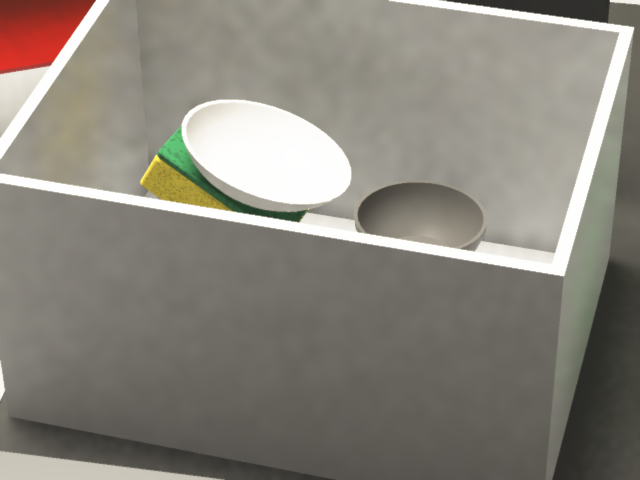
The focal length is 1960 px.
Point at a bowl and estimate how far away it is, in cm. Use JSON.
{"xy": [265, 155], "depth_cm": 144.8}
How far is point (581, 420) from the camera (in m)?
1.440
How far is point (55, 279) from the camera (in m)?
1.349
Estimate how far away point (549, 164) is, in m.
1.538
